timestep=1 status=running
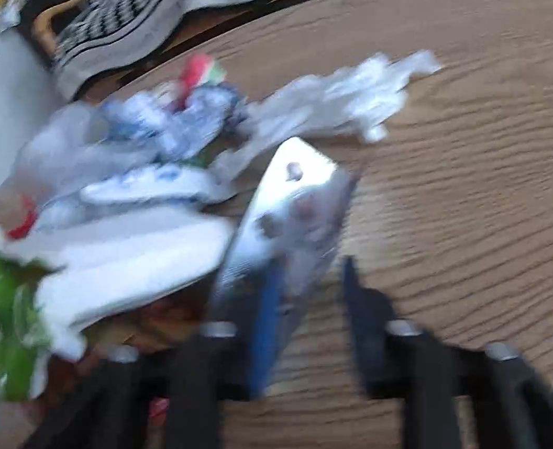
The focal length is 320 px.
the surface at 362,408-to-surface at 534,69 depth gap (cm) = 3.1
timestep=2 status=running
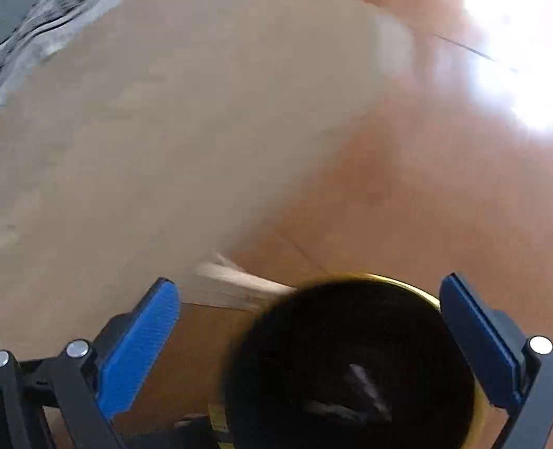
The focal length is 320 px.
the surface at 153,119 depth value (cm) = 19.5
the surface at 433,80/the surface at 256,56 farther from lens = surface at 433,80
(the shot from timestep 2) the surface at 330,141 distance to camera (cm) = 14.9
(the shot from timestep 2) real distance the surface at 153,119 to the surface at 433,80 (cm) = 79.1
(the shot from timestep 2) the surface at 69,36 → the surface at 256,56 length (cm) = 102.5
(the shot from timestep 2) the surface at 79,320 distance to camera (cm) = 14.0
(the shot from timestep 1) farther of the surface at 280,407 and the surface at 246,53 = surface at 246,53
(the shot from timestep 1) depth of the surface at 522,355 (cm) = 8.6
